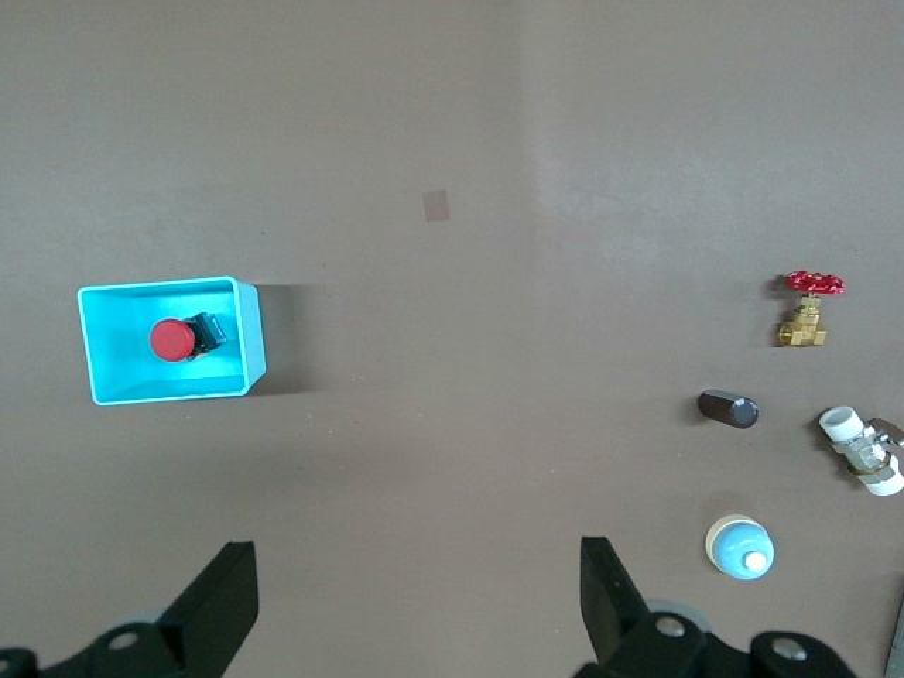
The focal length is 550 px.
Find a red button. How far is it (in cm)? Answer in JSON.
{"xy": [171, 335], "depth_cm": 48.3}
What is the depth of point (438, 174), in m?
0.543
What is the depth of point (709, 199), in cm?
54.8
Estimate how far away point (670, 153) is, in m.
0.542
